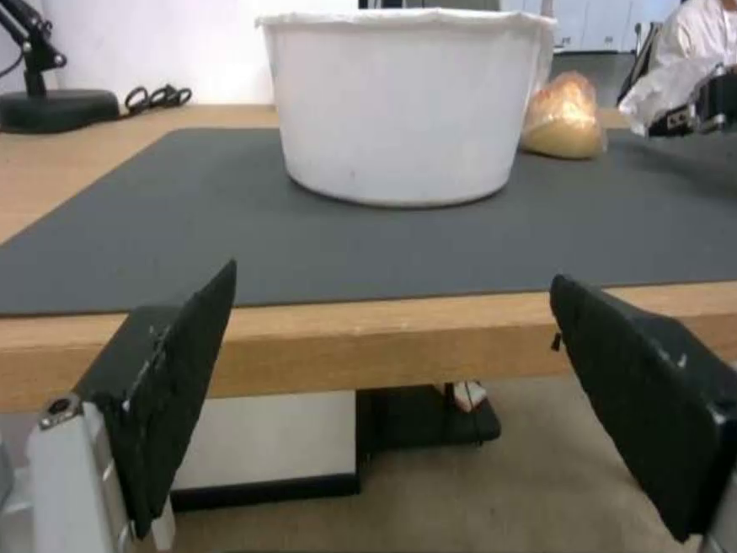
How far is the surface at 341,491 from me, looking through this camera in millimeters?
1088 mm.
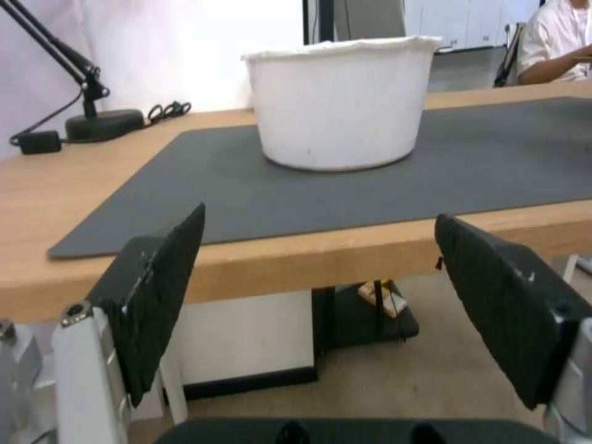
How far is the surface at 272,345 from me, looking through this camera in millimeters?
1067 mm.
